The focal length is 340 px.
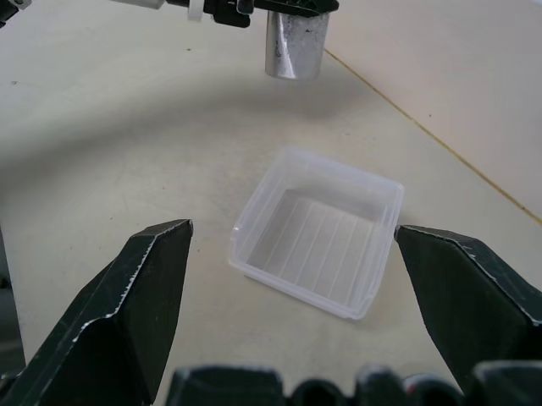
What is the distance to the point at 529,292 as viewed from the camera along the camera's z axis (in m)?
0.061

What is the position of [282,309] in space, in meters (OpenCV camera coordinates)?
(0.012, 0.075, 0.235)

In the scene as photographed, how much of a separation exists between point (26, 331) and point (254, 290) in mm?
153

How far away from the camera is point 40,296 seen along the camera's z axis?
23.5 cm

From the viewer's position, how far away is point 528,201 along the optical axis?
0.979ft

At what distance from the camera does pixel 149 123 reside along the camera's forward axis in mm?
339

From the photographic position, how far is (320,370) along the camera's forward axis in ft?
0.697

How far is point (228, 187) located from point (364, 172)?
118 mm

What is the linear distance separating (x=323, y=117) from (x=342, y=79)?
2.92 inches

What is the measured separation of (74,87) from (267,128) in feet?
0.721

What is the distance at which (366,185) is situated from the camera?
0.292 m

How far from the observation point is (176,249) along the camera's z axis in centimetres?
9.0

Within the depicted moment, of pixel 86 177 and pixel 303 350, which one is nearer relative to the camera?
pixel 303 350

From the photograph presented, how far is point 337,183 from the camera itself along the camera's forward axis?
30.3 cm

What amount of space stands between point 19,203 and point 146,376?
0.918 feet

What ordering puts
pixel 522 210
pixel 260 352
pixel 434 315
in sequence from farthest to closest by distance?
pixel 522 210
pixel 260 352
pixel 434 315

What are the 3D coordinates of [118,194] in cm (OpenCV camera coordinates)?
(-12.6, -0.6, 28.7)

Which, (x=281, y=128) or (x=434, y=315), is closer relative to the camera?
(x=434, y=315)

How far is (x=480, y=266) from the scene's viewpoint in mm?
68

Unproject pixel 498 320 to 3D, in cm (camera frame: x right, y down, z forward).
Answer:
(4.4, 2.2, 6.2)

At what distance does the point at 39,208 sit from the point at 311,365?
24.5 cm

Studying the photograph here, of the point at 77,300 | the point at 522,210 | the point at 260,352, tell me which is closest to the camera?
the point at 77,300
